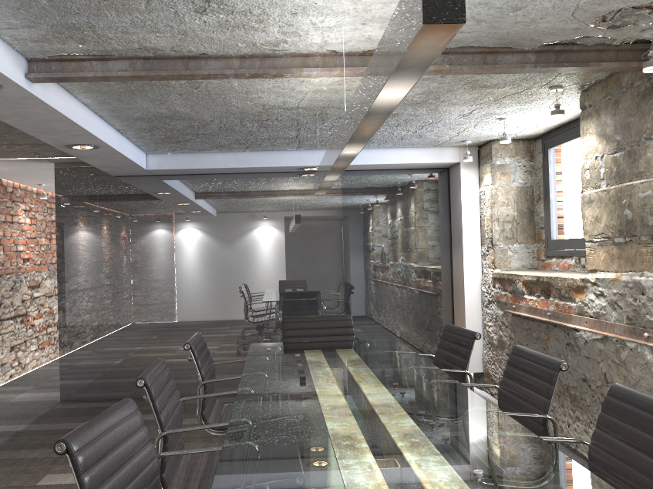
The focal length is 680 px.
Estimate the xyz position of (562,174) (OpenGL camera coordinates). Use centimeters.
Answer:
(177, 53, -521)

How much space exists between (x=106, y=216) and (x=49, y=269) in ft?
2.22

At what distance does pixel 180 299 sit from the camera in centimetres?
615

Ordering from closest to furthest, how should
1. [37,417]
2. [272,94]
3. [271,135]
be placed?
[272,94]
[271,135]
[37,417]

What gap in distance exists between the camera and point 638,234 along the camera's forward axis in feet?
11.2

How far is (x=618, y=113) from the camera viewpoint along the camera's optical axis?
3571 millimetres

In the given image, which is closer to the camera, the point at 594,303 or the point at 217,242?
the point at 594,303

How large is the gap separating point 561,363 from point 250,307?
4.00 metres

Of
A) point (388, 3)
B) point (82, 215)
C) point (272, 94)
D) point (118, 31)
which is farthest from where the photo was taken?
point (82, 215)

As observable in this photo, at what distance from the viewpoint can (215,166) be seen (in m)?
5.79

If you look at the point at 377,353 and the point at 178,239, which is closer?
the point at 377,353

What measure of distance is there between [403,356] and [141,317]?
3.30 meters

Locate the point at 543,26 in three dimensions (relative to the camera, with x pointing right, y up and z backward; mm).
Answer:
(880, 884, -2809)

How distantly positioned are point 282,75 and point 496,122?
7.53ft

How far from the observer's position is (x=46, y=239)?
582 centimetres

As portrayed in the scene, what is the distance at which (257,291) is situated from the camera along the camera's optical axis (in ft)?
20.4

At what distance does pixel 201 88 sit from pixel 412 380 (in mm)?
1882

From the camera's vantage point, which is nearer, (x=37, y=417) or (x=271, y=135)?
(x=271, y=135)

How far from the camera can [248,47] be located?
115 inches

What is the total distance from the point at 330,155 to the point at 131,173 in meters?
3.44

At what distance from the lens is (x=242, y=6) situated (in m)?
2.45

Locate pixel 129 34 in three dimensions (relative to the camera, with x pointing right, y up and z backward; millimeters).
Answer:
(-787, 839, -2701)

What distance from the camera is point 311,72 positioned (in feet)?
9.96
